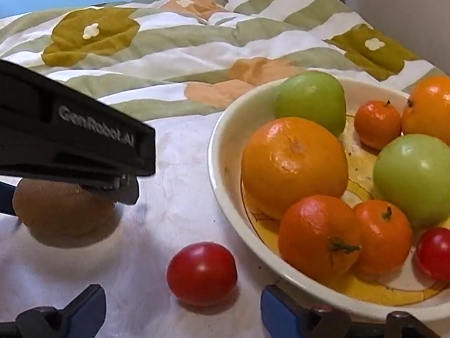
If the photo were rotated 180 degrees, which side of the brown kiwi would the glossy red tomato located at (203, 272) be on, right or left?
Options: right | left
left

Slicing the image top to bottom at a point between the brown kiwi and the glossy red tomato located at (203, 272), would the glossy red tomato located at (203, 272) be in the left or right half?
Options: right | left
right

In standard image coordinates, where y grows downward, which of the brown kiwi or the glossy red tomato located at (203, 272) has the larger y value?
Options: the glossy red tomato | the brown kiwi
the glossy red tomato

